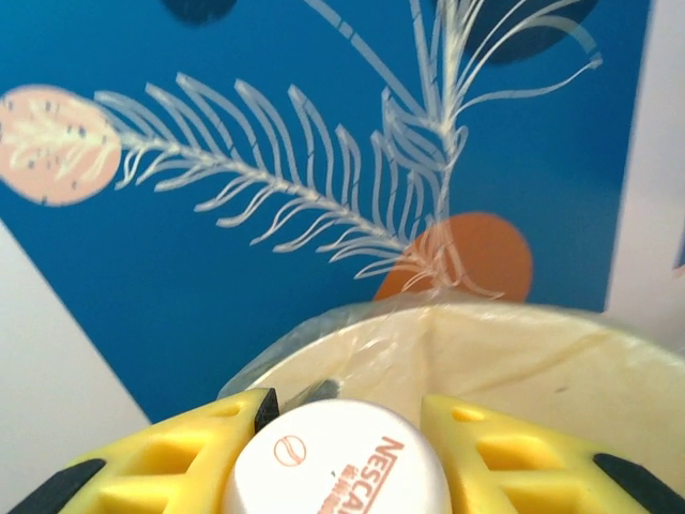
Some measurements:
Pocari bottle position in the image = not found
bin position in the image = (534, 353)
farther item, the spot at pixel (164, 44) vs the spot at pixel (306, 163) = the spot at pixel (306, 163)
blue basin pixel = not visible
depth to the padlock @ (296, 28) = not found
distance from camera to the spot at pixel (422, 120) = 25.0 cm
